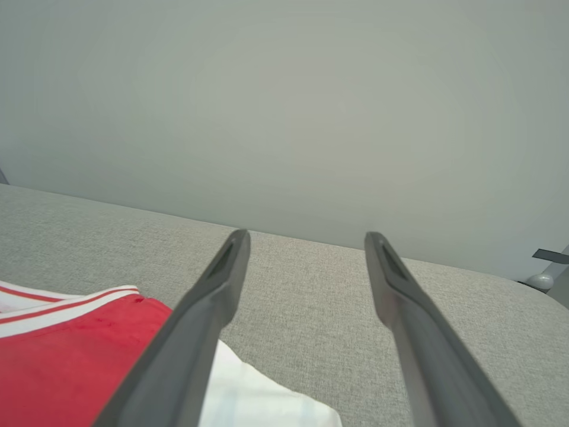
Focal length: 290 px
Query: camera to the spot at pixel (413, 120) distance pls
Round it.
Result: 0.39 metres
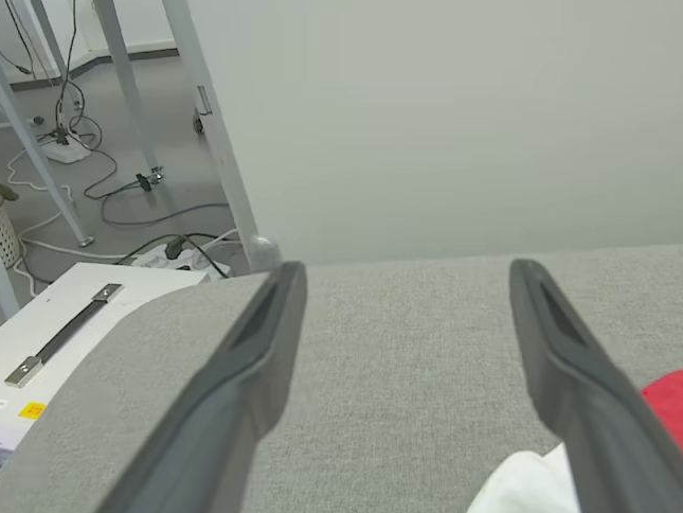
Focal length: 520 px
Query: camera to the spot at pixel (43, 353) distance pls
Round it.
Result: 0.70 metres
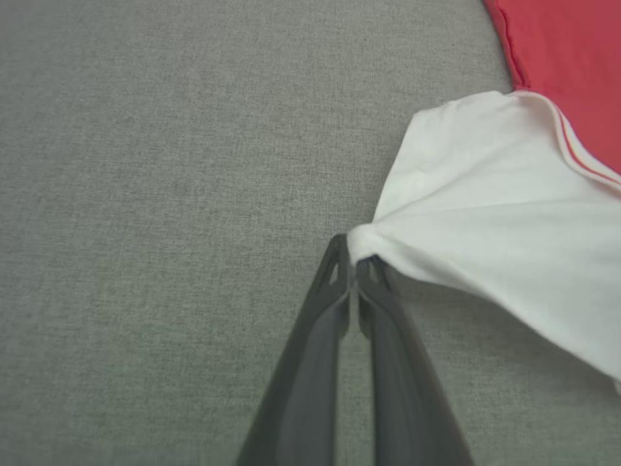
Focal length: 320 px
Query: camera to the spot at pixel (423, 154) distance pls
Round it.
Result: 0.15 metres
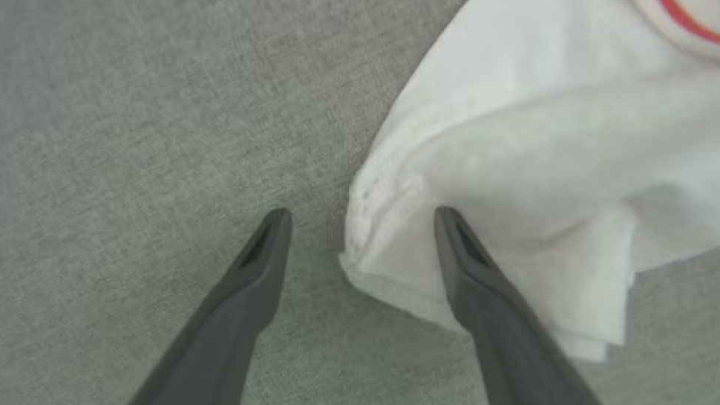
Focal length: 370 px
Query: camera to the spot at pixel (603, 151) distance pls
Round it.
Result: 0.10 metres
